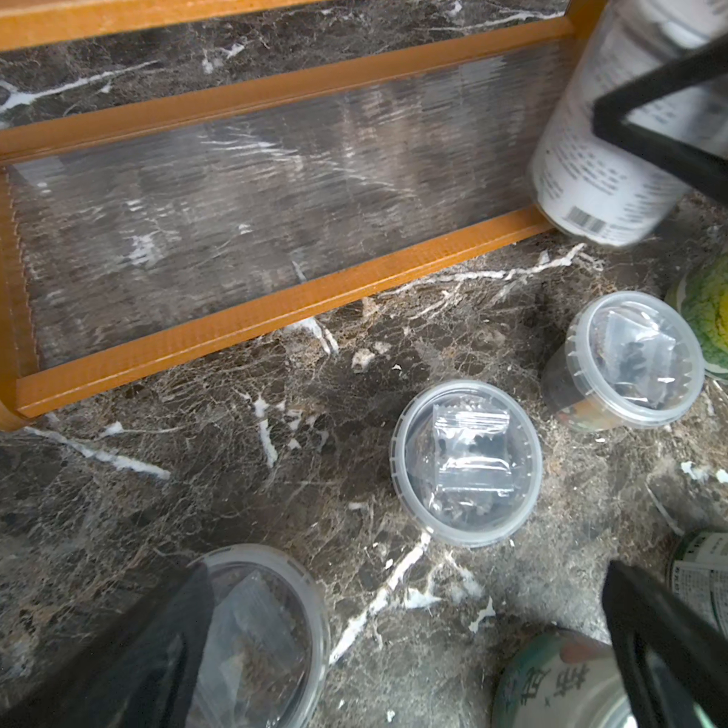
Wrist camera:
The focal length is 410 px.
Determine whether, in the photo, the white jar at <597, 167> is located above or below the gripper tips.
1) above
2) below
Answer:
1
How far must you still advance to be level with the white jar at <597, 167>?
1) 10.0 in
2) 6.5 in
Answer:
2
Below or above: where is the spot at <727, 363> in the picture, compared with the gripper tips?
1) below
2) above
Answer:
2
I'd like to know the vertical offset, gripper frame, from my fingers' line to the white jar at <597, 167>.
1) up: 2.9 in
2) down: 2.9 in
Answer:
1
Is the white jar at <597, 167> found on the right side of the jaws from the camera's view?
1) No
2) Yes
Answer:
2
